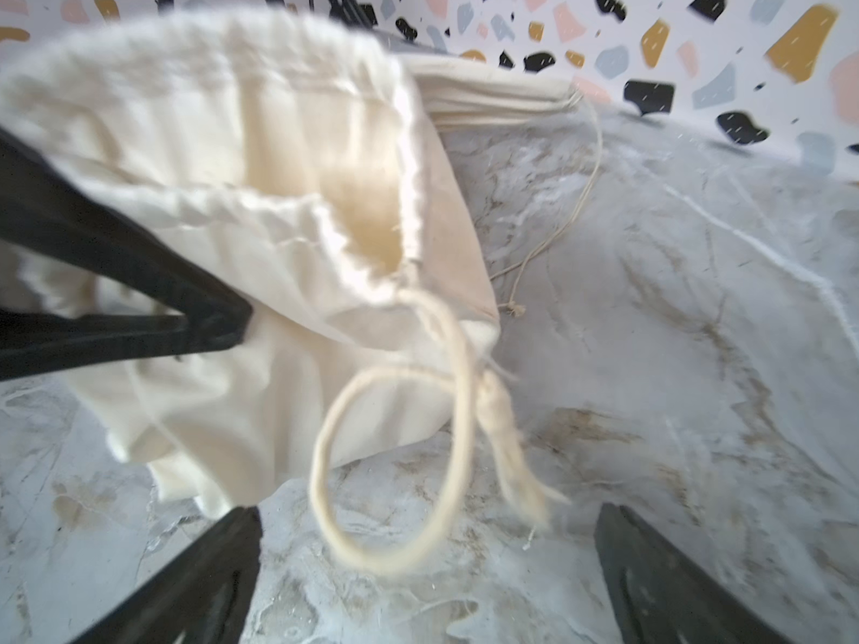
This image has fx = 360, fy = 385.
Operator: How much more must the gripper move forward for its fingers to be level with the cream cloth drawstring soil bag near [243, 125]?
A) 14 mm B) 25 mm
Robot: B
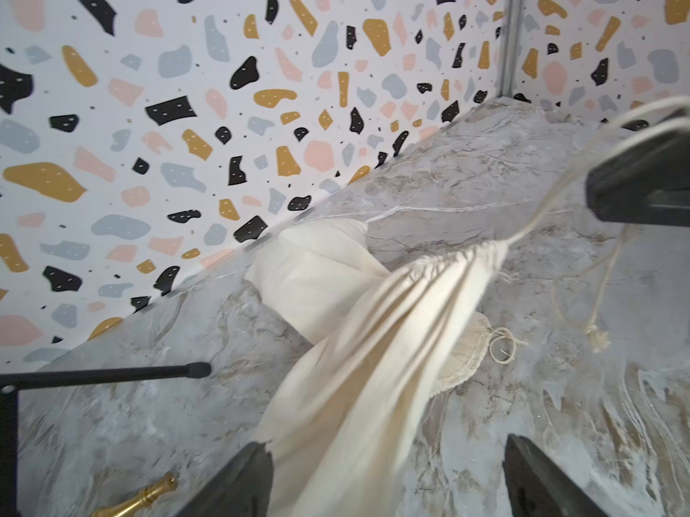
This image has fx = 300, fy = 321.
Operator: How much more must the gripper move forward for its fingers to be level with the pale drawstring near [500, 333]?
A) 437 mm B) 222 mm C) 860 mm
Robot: B
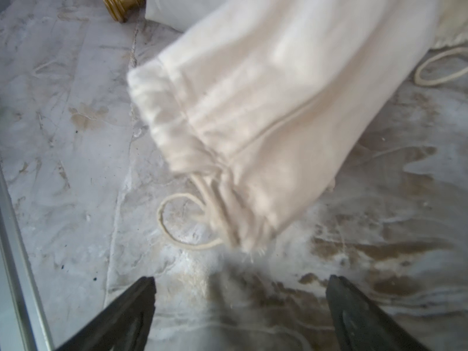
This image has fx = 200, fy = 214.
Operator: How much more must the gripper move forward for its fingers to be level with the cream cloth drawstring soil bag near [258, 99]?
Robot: 5 mm
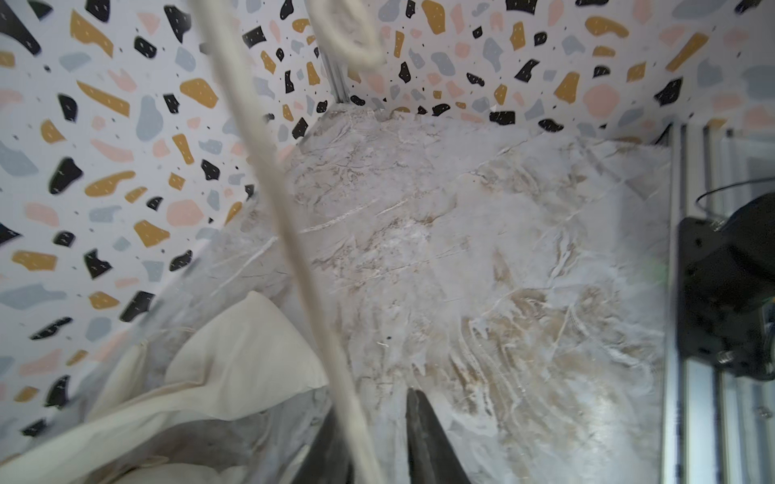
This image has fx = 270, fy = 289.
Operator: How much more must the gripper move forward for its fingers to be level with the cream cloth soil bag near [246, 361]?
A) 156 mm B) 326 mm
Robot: A
